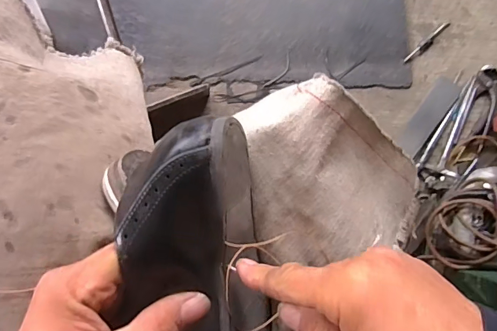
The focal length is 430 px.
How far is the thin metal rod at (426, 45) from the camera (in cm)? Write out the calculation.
Edge pixels: (406, 63), (448, 22)
Actual span: about 11.0 cm
Span in pixels = sqrt((448 - 406)^2 + (63 - 22)^2) = 59 px
Depth = focal length * actual span / span in pixels = 430 * 11.0 / 59 = 80.2 cm
